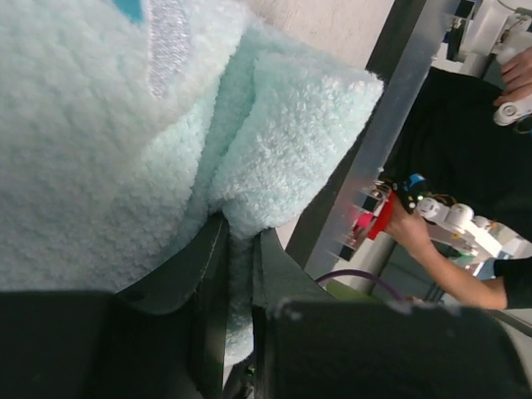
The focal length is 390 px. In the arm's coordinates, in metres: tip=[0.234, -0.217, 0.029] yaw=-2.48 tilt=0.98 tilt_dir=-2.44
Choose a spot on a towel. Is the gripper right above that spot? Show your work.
Towel: at (123, 105)
Where the gripper would land: (199, 199)
Error right in the image ~ -0.035 m
Error up in the image ~ 0.079 m
Image right, in the arm's axes = (cos(yaw), sin(yaw)) = (cos(-2.48), sin(-2.48)) = (-0.789, -0.614)
Image up, in the arm's axes = (-sin(yaw), cos(yaw)) = (0.614, -0.789)
Move = error right * image right + error up * image up = -0.035 * (-0.789, -0.614) + 0.079 * (0.614, -0.789) = (0.076, -0.041) m
Goal = tip + move = (0.234, -0.217) + (0.076, -0.041) = (0.310, -0.258) m
Distance to move = sqrt(0.076**2 + (-0.041)**2) = 0.086 m
Lined up (within 0.02 m)? 0.086 >= 0.02, so no
